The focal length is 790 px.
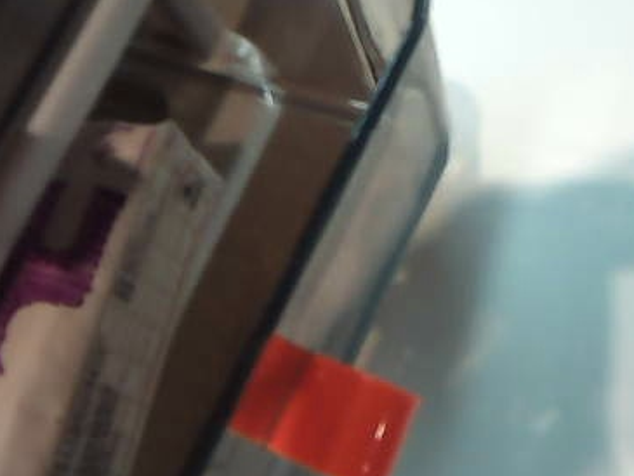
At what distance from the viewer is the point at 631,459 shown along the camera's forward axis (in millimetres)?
204

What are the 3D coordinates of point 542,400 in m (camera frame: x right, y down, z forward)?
(0.061, 0.044, 0.215)

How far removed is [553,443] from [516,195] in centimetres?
7.4

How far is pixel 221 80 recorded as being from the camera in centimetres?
16.1

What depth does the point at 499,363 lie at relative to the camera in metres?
0.222

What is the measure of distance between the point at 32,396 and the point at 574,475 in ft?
0.483

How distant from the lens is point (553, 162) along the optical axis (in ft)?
0.787

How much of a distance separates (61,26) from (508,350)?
0.514ft

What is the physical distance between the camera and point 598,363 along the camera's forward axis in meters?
0.215

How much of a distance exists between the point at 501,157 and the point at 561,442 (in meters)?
0.087

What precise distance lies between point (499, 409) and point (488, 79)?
0.106 m

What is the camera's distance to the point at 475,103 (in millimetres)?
255

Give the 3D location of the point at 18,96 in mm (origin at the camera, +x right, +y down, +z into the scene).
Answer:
(-40, -19, 106)

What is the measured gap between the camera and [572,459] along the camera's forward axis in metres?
0.208

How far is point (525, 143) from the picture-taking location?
0.245m

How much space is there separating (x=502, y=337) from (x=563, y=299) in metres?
0.020

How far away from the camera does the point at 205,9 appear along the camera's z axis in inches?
5.89

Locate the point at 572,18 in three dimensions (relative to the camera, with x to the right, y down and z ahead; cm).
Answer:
(8.2, -7.1, 25.6)
